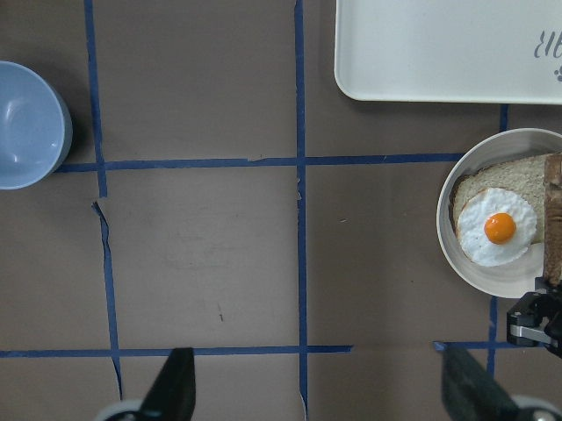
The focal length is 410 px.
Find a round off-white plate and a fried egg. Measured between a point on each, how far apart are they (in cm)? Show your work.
Round off-white plate: pixel (510, 280), depth ≈ 49.4 cm
Fried egg: pixel (496, 225), depth ≈ 46.3 cm
Difference in the image plane ≈ 7.5 cm
Depth difference = 49.4 - 46.3 = 3.1 cm
Total distance = sqrt(difference in the image plane^2 + depth difference^2) = sqrt(7.5^2 + 3.1^2) = 8.1 cm
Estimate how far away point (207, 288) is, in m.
0.509
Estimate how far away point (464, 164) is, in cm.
46.5
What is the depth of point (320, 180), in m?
0.491
